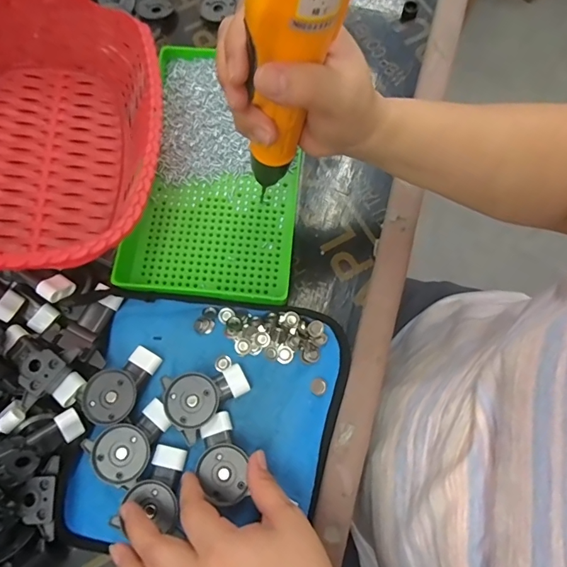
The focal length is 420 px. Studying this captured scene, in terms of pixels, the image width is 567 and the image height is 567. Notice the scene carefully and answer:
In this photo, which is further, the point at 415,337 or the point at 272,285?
the point at 415,337

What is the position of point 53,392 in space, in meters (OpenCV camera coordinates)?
(-0.187, 0.089, 0.345)

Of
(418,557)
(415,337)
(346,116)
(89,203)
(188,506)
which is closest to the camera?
(346,116)

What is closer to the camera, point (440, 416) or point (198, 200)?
point (440, 416)

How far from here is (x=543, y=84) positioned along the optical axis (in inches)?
59.14

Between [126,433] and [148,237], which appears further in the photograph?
[148,237]

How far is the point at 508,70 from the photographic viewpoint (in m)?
1.485

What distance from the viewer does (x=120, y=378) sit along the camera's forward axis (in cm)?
34.0

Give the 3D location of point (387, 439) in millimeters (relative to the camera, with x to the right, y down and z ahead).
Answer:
(87, 131, 354)

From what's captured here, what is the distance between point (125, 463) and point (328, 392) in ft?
0.547

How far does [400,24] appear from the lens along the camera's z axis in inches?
18.02

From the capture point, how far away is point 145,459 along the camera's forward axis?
0.325m

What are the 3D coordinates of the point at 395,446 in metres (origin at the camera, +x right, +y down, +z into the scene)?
(0.091, 0.133, 0.344)

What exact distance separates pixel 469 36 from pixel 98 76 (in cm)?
146.3

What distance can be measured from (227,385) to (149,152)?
0.195 meters

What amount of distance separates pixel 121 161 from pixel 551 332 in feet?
1.210

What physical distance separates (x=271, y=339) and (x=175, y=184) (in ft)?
0.565

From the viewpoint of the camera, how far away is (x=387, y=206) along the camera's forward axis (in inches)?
15.38

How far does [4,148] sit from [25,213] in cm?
6.8

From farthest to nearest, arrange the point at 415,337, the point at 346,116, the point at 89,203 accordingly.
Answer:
1. the point at 415,337
2. the point at 89,203
3. the point at 346,116

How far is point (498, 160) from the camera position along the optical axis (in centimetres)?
29.0

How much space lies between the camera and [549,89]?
1.505 metres

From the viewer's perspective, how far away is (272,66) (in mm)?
199
